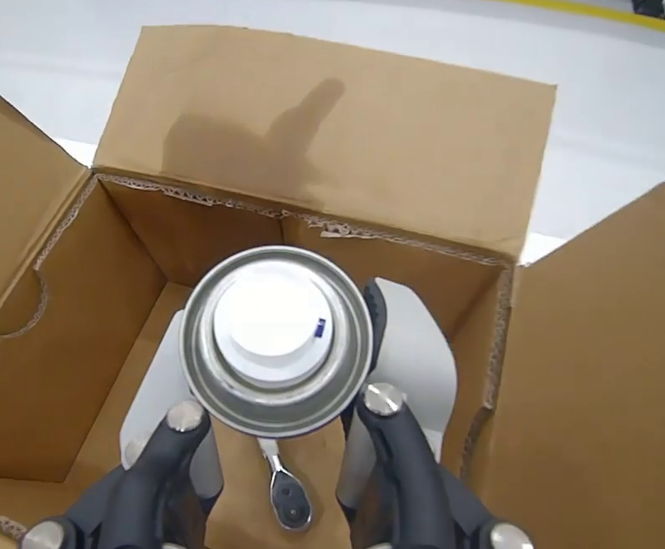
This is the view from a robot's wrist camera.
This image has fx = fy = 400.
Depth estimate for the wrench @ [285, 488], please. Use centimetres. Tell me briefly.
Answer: 30.9 cm, roughly.
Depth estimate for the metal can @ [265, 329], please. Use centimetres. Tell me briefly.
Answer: 8.6 cm, roughly.
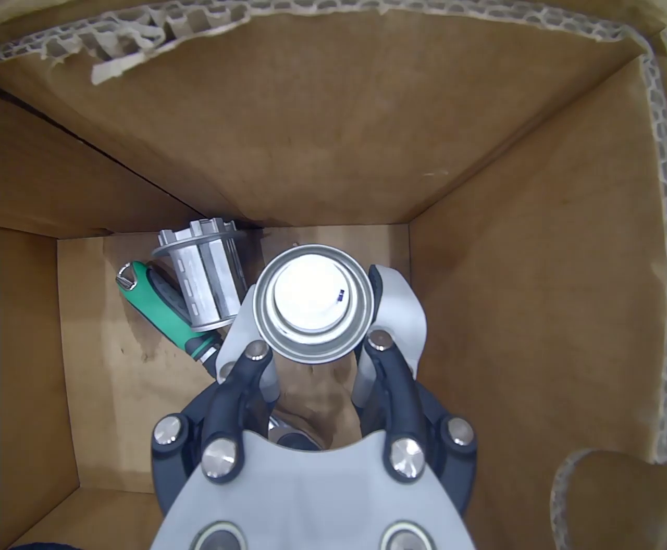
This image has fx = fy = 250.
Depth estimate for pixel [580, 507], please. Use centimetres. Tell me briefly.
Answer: 6.0 cm, roughly.
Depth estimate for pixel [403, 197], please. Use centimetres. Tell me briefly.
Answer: 13.2 cm, roughly.
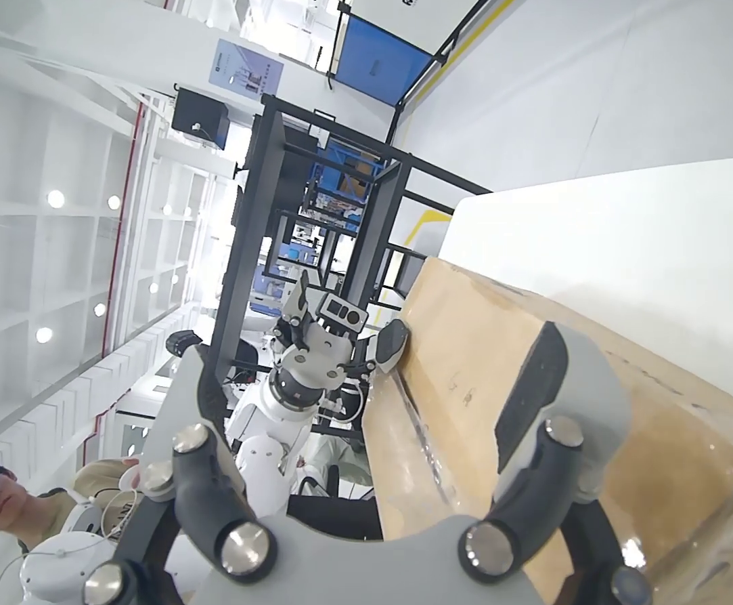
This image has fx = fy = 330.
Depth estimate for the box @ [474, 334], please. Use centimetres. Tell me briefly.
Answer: 22.4 cm, roughly.
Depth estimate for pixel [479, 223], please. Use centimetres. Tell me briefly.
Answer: 60.7 cm, roughly.
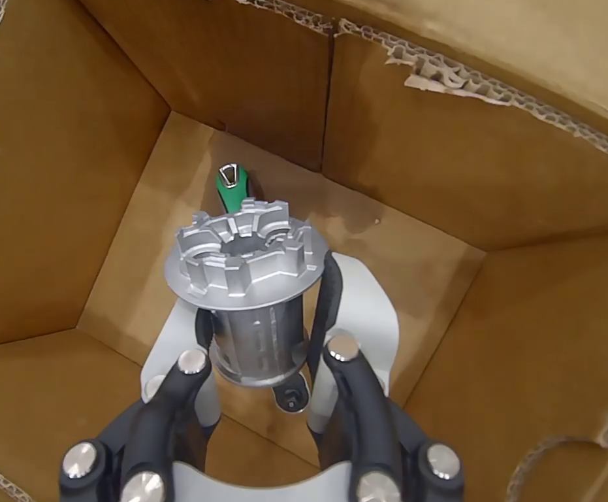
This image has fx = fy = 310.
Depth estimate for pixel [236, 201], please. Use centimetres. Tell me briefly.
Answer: 24.2 cm, roughly.
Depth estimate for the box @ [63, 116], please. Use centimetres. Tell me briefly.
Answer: 17.7 cm, roughly.
